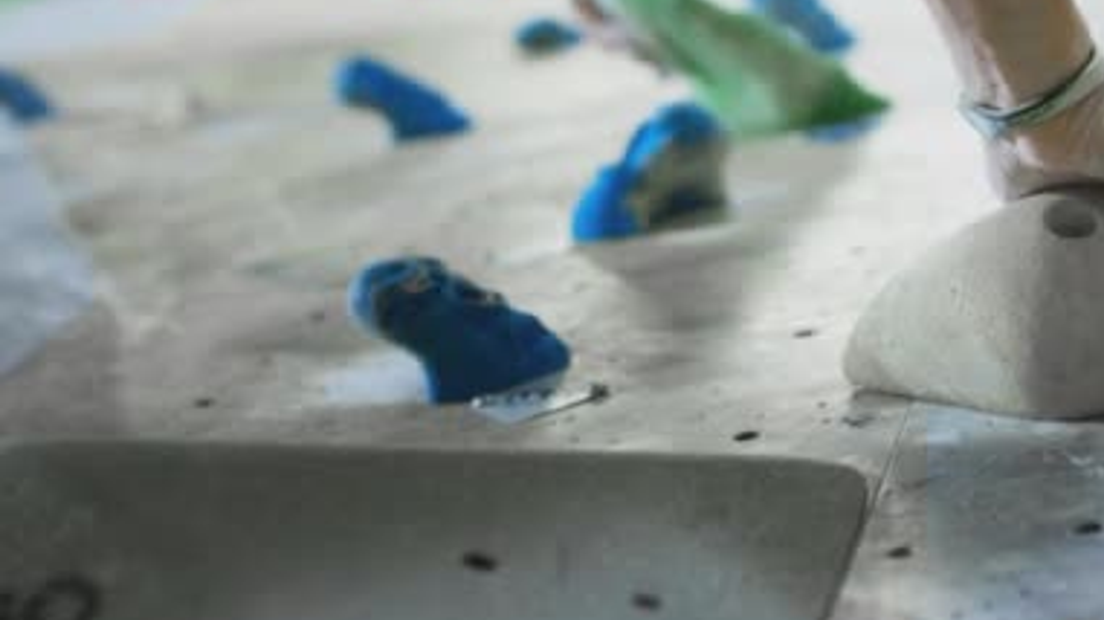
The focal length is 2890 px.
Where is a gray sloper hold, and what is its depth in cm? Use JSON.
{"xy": [1041, 311], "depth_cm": 127.3}
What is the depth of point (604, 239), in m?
1.715
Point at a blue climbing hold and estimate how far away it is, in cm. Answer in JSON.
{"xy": [453, 328], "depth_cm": 142.5}
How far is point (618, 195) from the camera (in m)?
1.714
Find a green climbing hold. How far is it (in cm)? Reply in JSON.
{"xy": [734, 56], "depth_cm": 191.2}
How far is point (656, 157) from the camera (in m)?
1.718
